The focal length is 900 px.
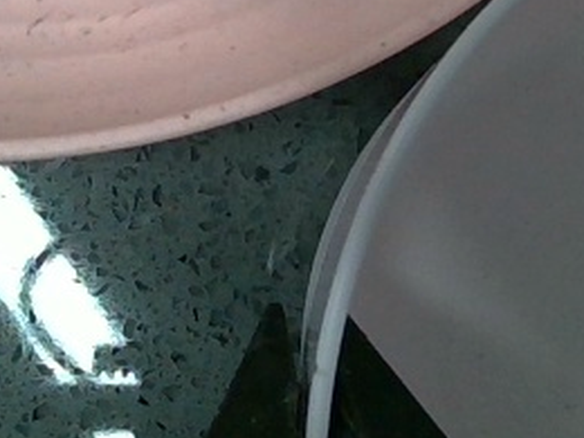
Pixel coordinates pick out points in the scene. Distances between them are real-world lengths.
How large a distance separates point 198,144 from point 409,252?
0.123 feet

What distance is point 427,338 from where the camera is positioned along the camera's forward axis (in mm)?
136

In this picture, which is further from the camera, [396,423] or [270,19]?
[270,19]

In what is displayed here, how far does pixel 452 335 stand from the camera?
0.452 ft

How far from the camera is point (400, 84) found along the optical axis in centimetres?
14.5

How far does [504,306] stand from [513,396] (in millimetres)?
14

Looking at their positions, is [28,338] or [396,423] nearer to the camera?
[396,423]

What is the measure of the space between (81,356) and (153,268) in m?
0.018

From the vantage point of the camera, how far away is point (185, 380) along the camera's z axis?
143mm

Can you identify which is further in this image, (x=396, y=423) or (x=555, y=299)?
(x=555, y=299)

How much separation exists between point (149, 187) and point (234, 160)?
14mm

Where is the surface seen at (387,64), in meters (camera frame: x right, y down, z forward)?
(0.015, -0.025, 0.145)

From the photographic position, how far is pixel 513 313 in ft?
0.463

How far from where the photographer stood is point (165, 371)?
14.3 cm

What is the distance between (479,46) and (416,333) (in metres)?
0.052

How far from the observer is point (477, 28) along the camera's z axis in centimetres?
9.3

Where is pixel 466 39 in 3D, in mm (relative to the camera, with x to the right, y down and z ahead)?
(18, -19, 94)

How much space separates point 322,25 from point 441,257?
0.126 feet

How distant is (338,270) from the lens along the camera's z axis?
8.9 centimetres

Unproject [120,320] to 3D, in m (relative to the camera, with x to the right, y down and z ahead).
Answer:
(-0.027, 0.016, 0.142)

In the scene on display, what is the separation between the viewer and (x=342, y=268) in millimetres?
89
